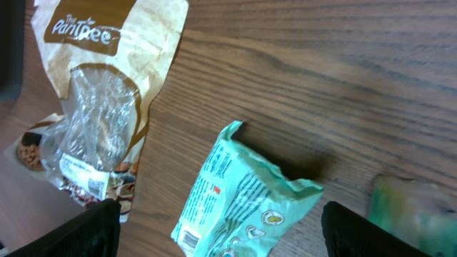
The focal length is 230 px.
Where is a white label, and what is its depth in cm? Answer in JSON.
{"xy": [80, 172], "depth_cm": 21.4}
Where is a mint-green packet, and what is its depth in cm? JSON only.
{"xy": [246, 203], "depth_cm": 13.4}
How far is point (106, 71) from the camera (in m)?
0.195
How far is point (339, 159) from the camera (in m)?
0.141
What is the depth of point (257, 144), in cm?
16.7
